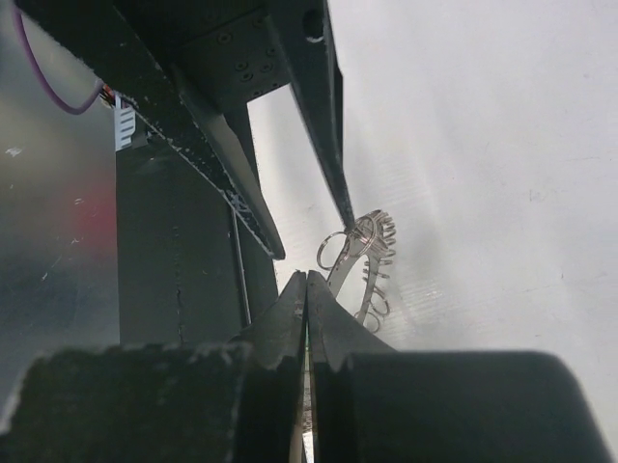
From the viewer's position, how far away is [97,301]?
15.24 inches

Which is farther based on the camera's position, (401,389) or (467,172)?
(467,172)

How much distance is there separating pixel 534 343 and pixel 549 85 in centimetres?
22.2

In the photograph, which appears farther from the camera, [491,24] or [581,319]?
[491,24]

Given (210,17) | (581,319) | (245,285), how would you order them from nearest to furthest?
(210,17) < (581,319) < (245,285)

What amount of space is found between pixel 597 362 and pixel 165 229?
386 mm

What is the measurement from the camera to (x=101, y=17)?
10.2 cm

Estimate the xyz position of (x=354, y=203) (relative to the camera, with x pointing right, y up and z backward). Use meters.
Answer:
(0.041, 0.031, -0.345)

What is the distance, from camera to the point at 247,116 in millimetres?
403

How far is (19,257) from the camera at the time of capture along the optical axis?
1.411 feet

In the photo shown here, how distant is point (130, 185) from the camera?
415mm

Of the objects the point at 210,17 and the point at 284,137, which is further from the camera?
the point at 284,137

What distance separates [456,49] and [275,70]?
0.268 meters

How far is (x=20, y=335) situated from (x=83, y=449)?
482 millimetres

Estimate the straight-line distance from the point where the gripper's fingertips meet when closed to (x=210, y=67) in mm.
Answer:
94

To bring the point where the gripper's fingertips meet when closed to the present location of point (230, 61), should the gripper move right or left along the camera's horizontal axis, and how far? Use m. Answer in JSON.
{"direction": "left", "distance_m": 0.031}

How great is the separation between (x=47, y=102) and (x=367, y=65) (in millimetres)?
420

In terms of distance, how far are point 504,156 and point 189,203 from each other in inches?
11.82

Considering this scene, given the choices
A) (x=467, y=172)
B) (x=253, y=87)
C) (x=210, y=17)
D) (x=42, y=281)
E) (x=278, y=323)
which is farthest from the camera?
(x=42, y=281)

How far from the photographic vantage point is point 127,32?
107 mm

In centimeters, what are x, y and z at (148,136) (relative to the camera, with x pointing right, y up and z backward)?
(-18.4, 11.4, -42.6)

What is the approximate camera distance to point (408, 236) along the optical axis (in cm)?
32.3

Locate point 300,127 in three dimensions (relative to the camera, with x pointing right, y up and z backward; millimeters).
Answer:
(-9, 110, -381)

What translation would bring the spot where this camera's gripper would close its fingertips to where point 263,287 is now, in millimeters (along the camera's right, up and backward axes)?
(-42, -30, -199)

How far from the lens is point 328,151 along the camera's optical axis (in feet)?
0.464

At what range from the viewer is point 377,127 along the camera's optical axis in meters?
0.359

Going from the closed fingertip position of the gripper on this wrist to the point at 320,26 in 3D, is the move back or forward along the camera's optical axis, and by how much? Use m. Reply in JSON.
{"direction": "back", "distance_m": 0.032}
